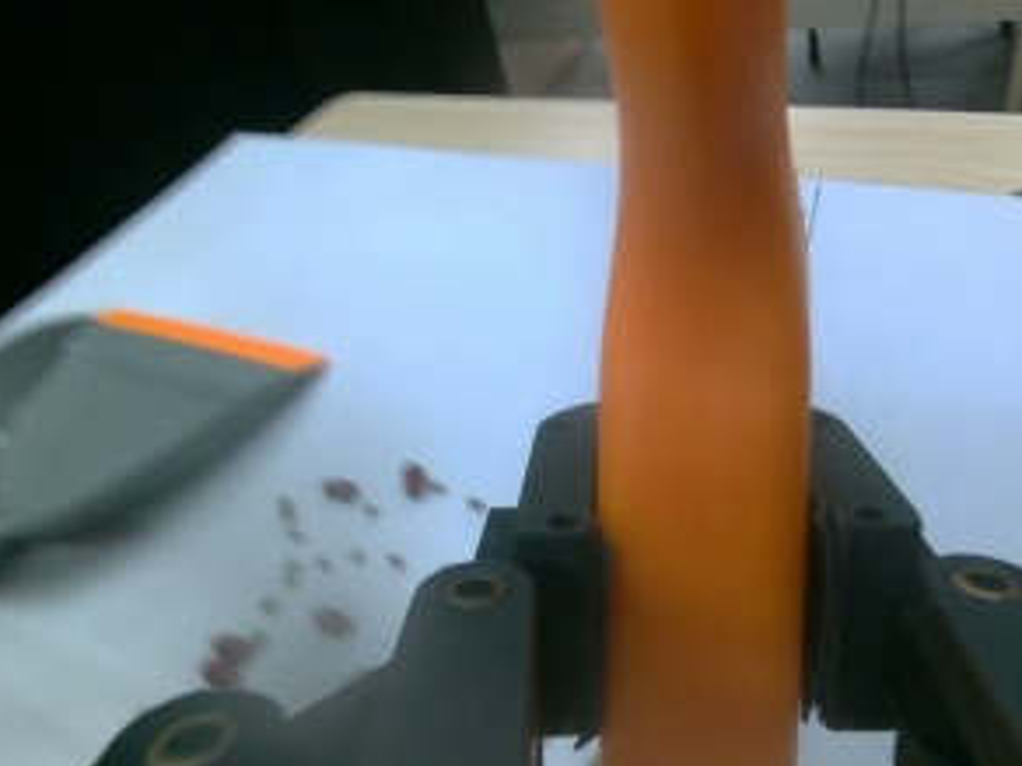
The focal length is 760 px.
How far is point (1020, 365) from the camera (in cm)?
26.9
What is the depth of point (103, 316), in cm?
42.5
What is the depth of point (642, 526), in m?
0.079
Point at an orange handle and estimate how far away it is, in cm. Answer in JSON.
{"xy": [705, 376], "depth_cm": 7.7}
